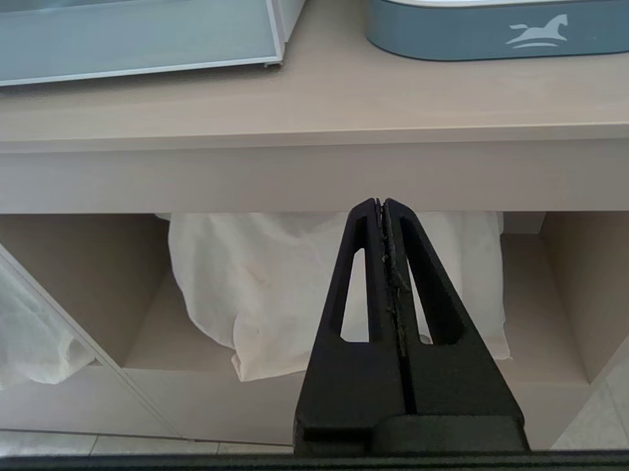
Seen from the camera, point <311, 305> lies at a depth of 69.6 centimetres.
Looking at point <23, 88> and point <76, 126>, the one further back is point <23, 88>.
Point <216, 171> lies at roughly 41.9 centimetres from the camera.
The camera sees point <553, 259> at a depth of 80.8 centimetres.
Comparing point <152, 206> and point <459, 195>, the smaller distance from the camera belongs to point <459, 195>.
